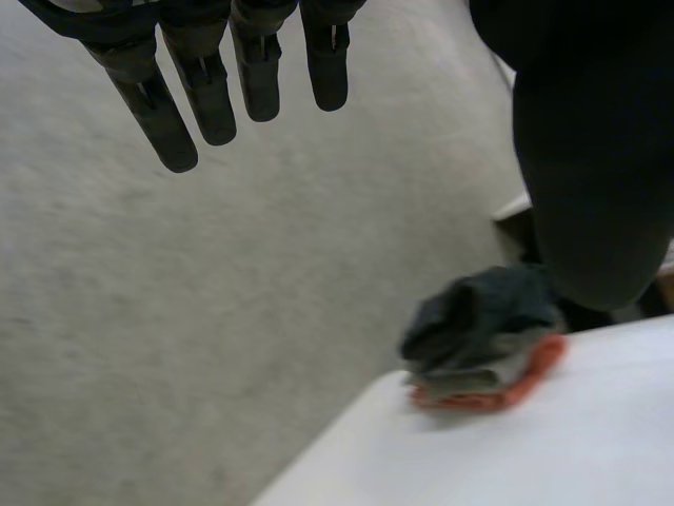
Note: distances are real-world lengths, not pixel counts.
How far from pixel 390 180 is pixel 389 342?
516 mm

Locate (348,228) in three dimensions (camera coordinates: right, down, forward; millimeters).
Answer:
(26, -74, 1086)

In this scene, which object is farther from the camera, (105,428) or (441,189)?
(441,189)

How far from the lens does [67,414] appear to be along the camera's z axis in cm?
56.3

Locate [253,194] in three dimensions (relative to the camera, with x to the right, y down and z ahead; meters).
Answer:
(-0.187, -0.137, 0.911)

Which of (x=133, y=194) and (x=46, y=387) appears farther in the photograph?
(x=133, y=194)

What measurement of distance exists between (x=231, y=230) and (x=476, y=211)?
109.8 centimetres

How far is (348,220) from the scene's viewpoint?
1.096m

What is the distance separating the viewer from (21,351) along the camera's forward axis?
553 millimetres

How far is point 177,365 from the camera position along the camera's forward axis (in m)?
0.683

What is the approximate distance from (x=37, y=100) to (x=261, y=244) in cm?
45.4

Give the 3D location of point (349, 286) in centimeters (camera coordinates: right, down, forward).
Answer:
(2.7, 7.3, 101.7)

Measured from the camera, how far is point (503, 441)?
0.506 metres

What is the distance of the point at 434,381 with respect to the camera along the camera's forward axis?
640 mm

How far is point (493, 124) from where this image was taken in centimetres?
209.0

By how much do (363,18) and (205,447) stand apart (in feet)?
4.986

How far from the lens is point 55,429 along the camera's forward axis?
55.0cm

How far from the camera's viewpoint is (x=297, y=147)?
1058 millimetres

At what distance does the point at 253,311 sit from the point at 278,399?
0.174 meters

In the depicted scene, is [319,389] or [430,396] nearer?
[430,396]

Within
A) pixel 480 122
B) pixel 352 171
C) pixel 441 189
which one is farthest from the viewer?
pixel 480 122

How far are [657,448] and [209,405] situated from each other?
608mm

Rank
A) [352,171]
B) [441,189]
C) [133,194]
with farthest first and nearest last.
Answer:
[441,189] → [352,171] → [133,194]
